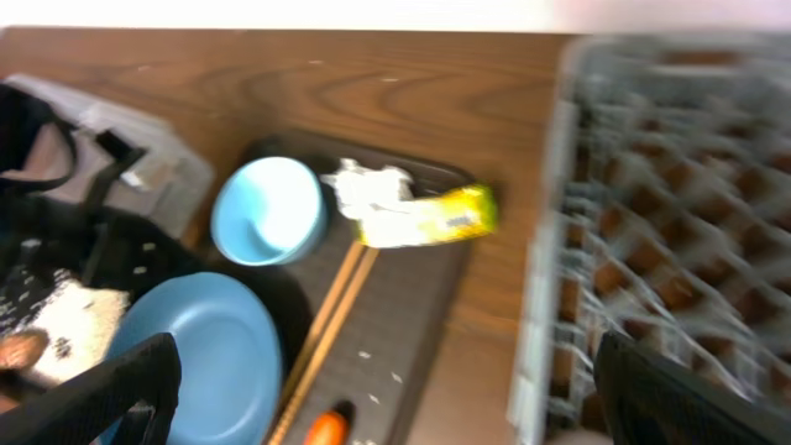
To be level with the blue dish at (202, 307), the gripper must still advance 28.6 centimeters.
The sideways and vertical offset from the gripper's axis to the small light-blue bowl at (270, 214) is 14.5 centimeters to the left and 11.7 centimeters down.
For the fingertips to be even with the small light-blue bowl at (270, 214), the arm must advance 35.7 centimeters.
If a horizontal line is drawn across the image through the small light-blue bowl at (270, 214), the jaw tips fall below it.
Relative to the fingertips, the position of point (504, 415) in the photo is lower.
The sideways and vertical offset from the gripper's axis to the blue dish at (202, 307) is 21.0 centimeters to the left and 19.8 centimeters down.
